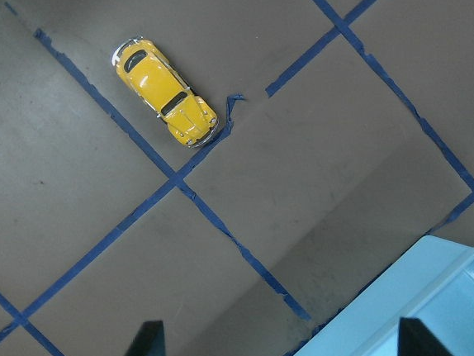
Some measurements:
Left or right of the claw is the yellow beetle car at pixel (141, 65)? Left
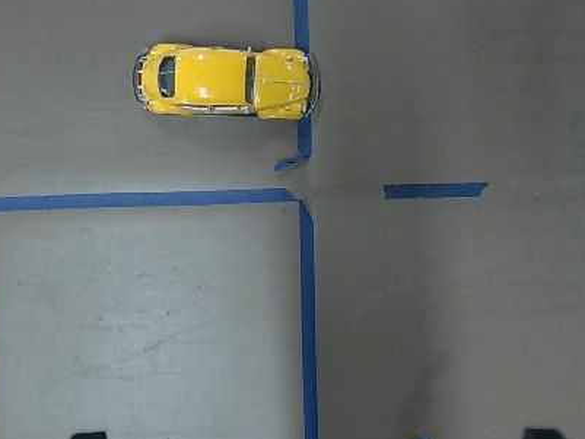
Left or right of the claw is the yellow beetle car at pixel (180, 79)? Left
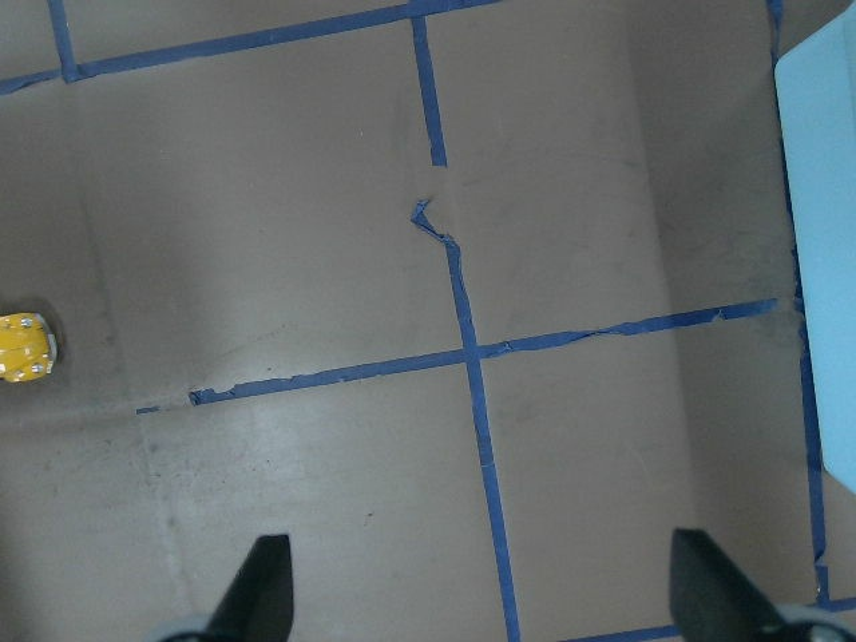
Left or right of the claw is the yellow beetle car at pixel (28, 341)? Left
